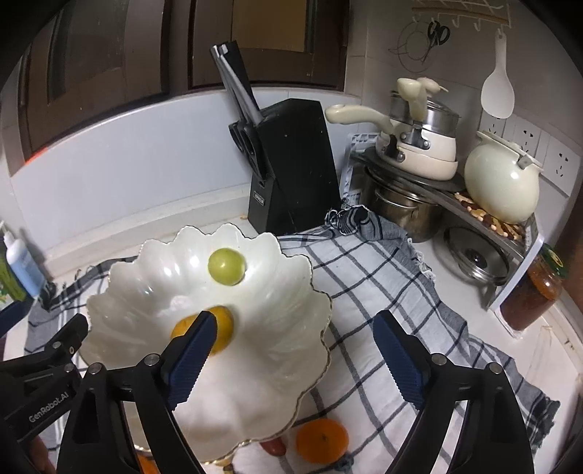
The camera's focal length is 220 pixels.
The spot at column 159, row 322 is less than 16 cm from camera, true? nope
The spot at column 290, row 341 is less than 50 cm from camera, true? yep
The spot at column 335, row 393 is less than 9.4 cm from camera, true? nope
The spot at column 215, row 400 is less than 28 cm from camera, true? yep
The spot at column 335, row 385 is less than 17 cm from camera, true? nope
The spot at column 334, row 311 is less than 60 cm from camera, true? yep
